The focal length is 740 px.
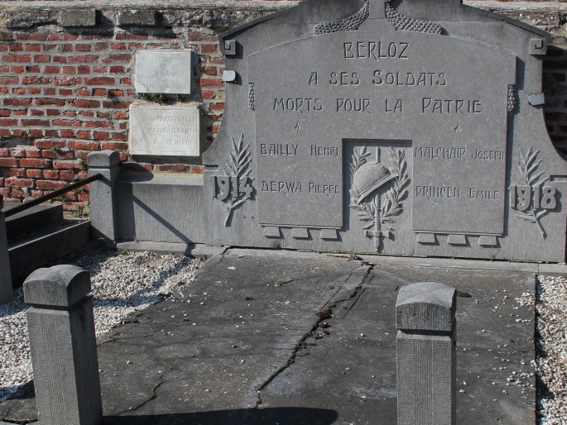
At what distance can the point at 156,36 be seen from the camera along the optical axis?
685 centimetres

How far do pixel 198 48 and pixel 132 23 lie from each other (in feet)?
2.18

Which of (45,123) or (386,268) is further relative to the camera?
(45,123)

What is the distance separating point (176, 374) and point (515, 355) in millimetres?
1994

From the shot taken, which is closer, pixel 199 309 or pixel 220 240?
pixel 199 309

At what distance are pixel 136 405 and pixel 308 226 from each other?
2.78 m

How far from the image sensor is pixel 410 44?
587 cm

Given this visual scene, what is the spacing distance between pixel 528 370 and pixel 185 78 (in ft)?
13.4

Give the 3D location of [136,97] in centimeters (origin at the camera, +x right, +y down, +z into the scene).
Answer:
(-137, -108, 699)

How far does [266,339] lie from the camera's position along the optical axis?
4.72 metres

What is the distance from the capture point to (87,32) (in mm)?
7021

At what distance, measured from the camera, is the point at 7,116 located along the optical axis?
24.2ft

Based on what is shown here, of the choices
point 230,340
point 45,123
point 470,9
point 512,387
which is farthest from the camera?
point 45,123

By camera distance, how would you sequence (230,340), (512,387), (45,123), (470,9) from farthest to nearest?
(45,123) → (470,9) → (230,340) → (512,387)

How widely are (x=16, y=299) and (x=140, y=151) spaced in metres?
1.86

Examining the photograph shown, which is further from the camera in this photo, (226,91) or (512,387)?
(226,91)

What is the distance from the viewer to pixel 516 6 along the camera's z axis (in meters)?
6.07

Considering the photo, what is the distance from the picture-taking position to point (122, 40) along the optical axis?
22.8 ft

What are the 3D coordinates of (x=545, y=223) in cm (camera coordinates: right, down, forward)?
(209, 9, 584)

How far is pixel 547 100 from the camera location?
6.05 meters

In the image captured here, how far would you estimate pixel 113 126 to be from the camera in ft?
23.3

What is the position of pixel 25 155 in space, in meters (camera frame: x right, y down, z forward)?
(-2.55, -0.56, 7.43)

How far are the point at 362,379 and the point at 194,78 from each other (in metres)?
3.66
